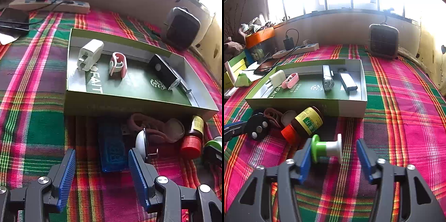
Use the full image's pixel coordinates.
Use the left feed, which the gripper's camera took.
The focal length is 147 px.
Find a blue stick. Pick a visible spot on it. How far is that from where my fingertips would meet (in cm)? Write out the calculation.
Where the fingertips would meet: pixel (100, 152), depth ≈ 13.1 cm
Blue stick: pixel (111, 149), depth ≈ 12.5 cm
Forward = object depth − fingertip depth = 12.5 − 13.1 = -0.6 cm
Right of the fingertips ≈ 0.9 cm
Down from the fingertips ≈ -0.4 cm
Total distance = √(forward² + right² + down²) = √((-0.6)² + 0.9² + (-0.4)²) = 1.2 cm
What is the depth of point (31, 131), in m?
0.129
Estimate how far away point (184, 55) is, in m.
0.395
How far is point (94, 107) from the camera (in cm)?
14.1
